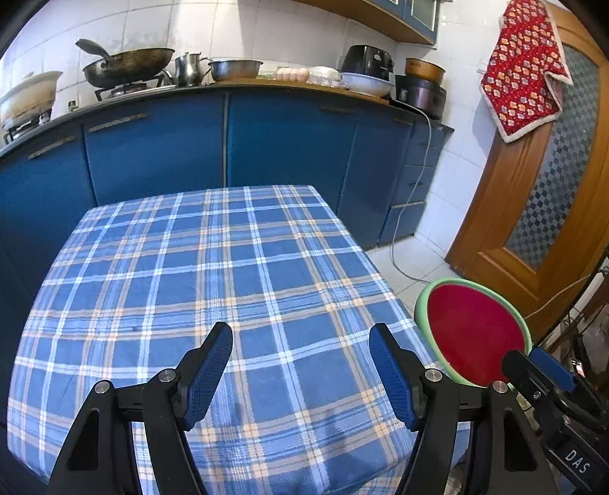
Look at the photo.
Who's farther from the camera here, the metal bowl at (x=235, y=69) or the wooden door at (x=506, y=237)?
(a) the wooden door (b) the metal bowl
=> a
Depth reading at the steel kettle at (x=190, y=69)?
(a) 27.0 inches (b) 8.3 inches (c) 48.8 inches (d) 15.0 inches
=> a
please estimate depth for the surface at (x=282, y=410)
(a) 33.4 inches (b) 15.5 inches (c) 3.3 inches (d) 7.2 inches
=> d
